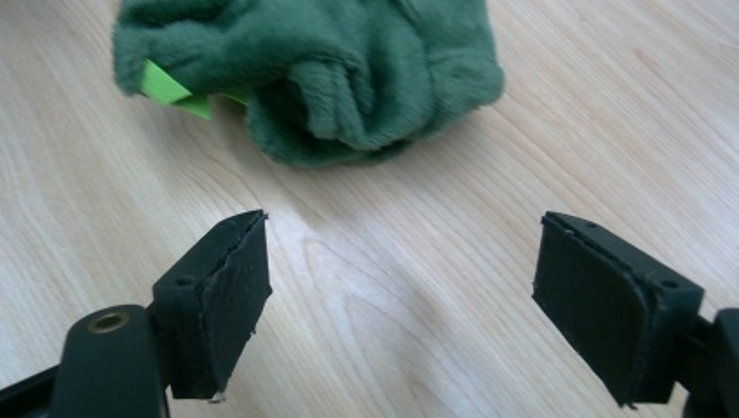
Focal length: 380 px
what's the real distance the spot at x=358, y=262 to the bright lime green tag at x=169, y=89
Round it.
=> Roughly 9 centimetres.
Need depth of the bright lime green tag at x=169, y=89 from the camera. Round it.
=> Roughly 12 centimetres.
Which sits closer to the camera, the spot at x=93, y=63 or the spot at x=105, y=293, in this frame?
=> The spot at x=105, y=293.
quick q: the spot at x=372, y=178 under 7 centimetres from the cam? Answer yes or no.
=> No.
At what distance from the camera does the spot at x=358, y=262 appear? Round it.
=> Roughly 15 centimetres.
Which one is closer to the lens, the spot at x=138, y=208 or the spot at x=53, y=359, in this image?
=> The spot at x=53, y=359.
